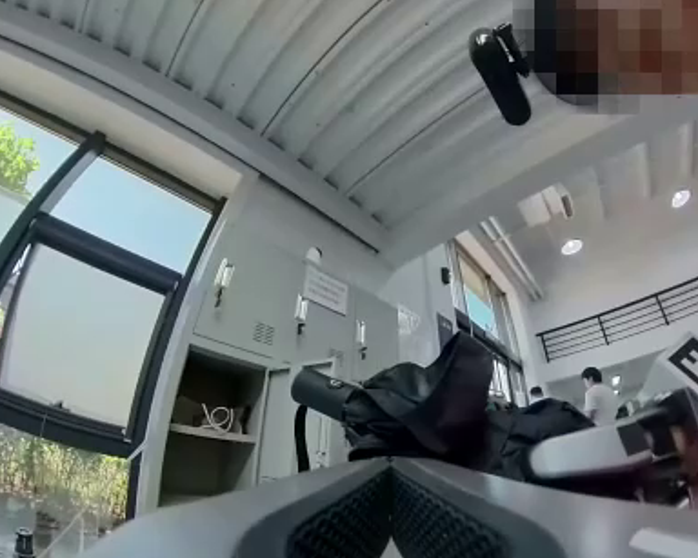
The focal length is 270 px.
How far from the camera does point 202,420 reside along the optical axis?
29.67 inches

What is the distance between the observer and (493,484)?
0.214ft

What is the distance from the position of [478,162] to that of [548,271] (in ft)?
16.675

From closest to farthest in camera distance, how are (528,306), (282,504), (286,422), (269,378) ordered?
(282,504) → (286,422) → (269,378) → (528,306)

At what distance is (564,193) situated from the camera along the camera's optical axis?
12.128 ft

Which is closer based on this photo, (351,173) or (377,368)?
(377,368)

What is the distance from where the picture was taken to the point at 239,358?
2.430 ft

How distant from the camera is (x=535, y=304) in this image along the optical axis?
5.268 metres

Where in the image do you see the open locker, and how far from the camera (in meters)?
(224,411), 0.726 meters

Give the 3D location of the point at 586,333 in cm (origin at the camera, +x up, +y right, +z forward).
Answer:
(-97.0, 489.4, 434.1)

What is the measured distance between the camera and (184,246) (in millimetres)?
1549

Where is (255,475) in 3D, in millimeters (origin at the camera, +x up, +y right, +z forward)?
(-505, -268, 607)

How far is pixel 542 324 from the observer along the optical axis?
195.86 inches

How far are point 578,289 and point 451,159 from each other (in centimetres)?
508.9

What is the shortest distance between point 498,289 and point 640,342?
3189mm

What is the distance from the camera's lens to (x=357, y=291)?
46.89 inches

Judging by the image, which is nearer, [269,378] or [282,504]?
[282,504]

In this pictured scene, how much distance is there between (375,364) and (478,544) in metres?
1.058
